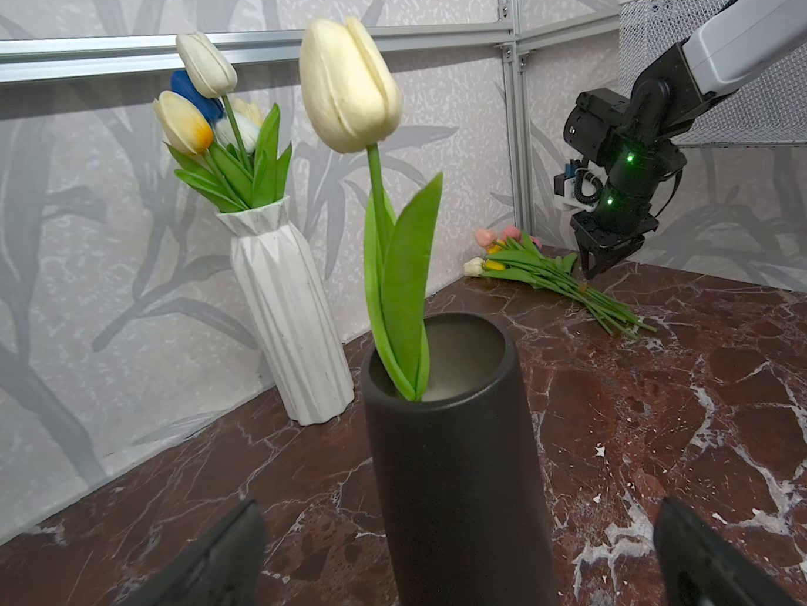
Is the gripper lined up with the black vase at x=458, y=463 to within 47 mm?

yes

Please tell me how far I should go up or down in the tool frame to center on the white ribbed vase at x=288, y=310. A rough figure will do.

109 mm down

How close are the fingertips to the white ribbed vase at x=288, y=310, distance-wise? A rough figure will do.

363 mm

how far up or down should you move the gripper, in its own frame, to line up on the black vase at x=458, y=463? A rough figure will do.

35 mm down

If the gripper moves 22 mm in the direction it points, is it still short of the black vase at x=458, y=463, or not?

yes

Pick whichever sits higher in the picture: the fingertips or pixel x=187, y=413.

pixel x=187, y=413

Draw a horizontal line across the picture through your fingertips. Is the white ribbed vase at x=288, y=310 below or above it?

above

